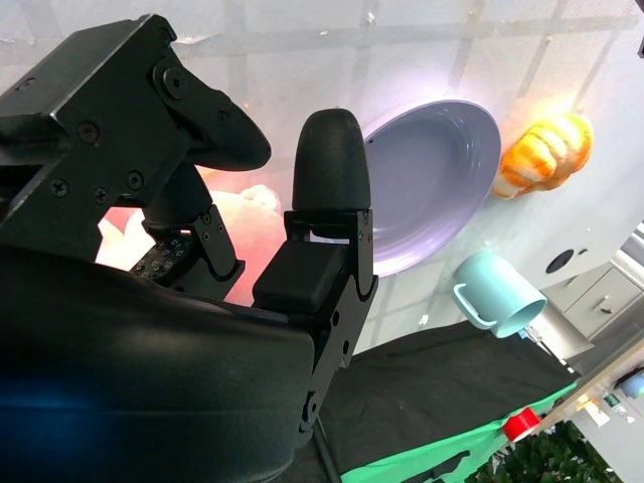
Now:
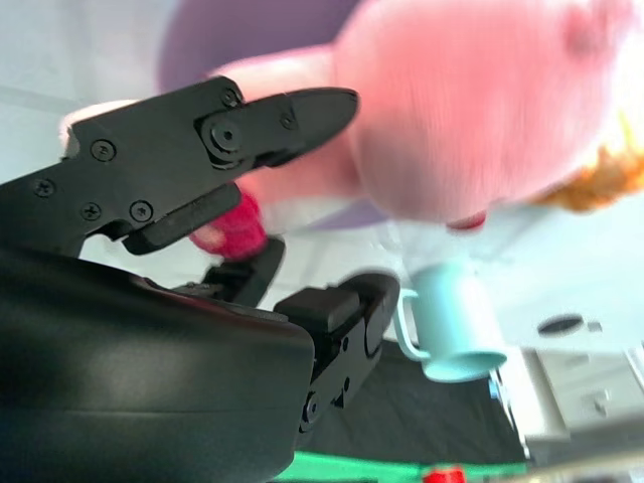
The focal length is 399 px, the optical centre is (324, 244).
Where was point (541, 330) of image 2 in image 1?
[549, 272]
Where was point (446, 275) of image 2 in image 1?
[481, 262]
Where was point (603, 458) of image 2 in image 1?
[627, 351]
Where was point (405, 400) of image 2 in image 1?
[462, 373]
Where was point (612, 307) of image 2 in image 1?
[590, 234]
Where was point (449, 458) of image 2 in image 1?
[518, 403]
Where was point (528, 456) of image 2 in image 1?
[574, 373]
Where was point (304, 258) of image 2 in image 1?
[381, 293]
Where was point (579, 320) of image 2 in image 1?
[572, 253]
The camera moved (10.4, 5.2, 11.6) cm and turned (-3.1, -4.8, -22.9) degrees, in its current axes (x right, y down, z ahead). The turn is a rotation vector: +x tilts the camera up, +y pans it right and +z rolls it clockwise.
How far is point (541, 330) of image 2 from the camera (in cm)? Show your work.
In image 1: (549, 272)
Lens distortion: small
Corrected for the turn = (549, 272) rotated by (3.1, 4.8, 22.9) degrees = (566, 347)
Shift in x = 566 - 541 = 25 px
Pixels from centre = 566 - 324 = 242 px
Depth = (focal length * move right - pixels from centre * move ahead) / shift = (399 * 10.4 - 242 * 11.6) / 25 = (4149.6 - 2807.2) / 25 = 1342.4 / 25 = 53.7 cm
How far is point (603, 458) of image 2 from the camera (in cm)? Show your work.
In image 1: (627, 351)
Lens distortion: small
Corrected for the turn = (627, 351) rotated by (3.1, 4.8, 22.9) degrees = (609, 455)
Shift in x = 609 - 603 = 6 px, too small to triangulate
Depth by eye ~ 149.2 cm
